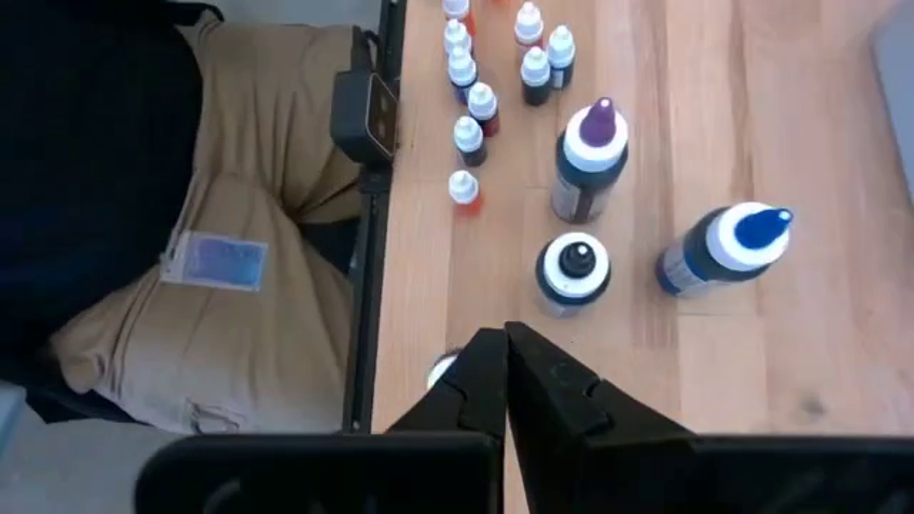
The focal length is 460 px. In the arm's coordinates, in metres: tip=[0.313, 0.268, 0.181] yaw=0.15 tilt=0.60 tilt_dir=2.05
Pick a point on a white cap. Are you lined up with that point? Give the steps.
White cap: pixel (461, 183)
Going straight down, the gripper lands at: (540, 350)
Offset right in the image ≈ -0.040 m
Offset up in the image ≈ 0.094 m
Image right, in the arm's axes = (cos(yaw), sin(yaw)) = (cos(0.15), sin(0.15)) = (0.989, 0.149)
Image up, in the arm's axes = (-sin(yaw), cos(yaw)) = (-0.149, 0.989)
Move = offset right × image right + offset up × image up = -0.040 × (0.989, 0.149) + 0.094 × (-0.149, 0.989) = (-0.054, 0.087) m
Goal = tip + move = (0.313, 0.268) + (-0.054, 0.087) = (0.259, 0.355) m
Length of the move = √((-0.054)² + 0.087²) = 0.102 m
Lined up (within 0.02 m)? 0.102 ≥ 0.02, so no
